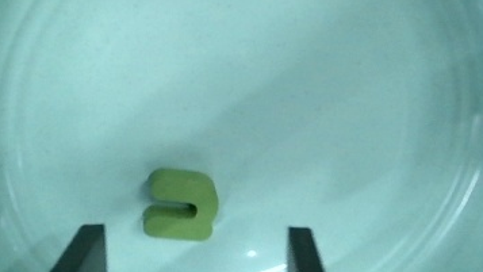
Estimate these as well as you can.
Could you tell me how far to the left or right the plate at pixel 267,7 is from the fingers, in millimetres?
Approximately 22 mm right.
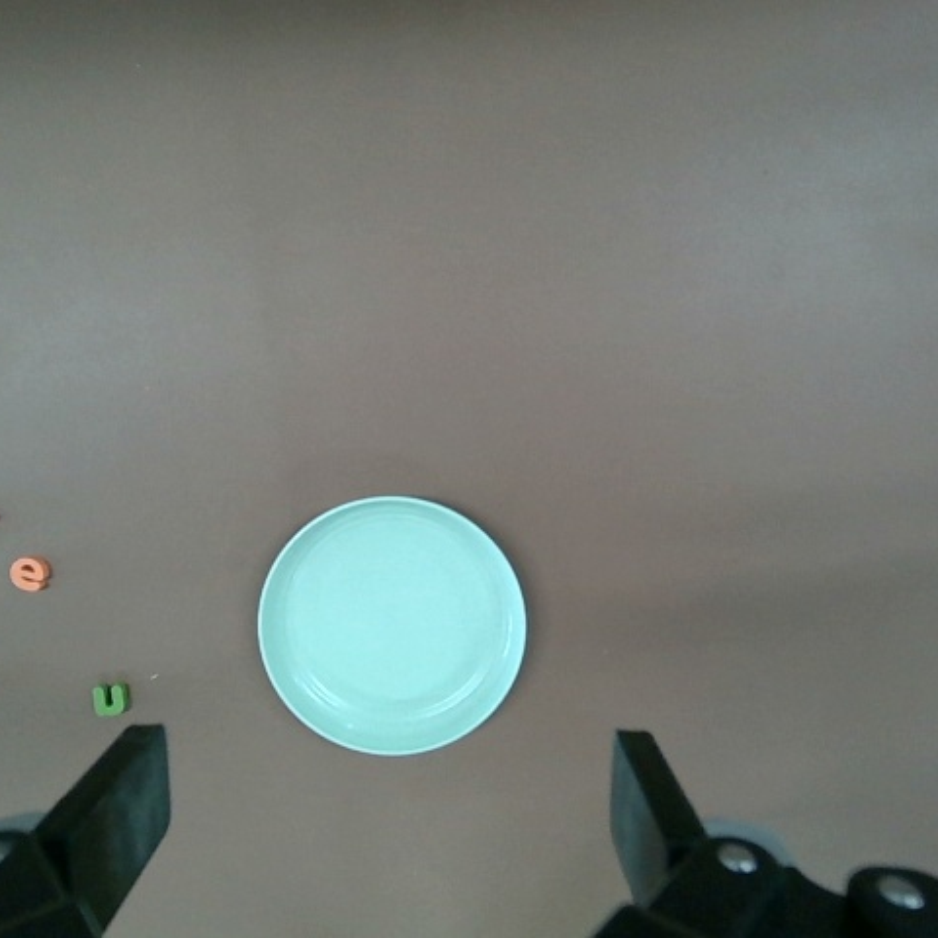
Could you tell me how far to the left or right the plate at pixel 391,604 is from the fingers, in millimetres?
Approximately 27 mm left.
